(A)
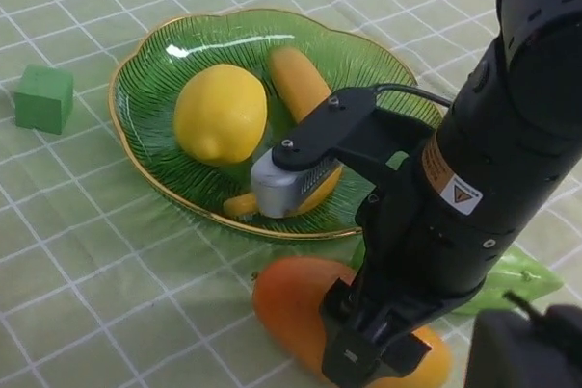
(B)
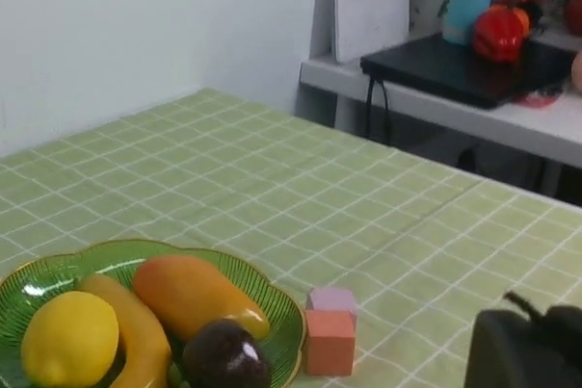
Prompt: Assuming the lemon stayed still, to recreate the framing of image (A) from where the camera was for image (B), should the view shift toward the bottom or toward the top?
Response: toward the bottom

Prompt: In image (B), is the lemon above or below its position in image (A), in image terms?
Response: below

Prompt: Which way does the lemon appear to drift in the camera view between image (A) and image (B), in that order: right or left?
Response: left

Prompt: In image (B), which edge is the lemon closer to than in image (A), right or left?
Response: left

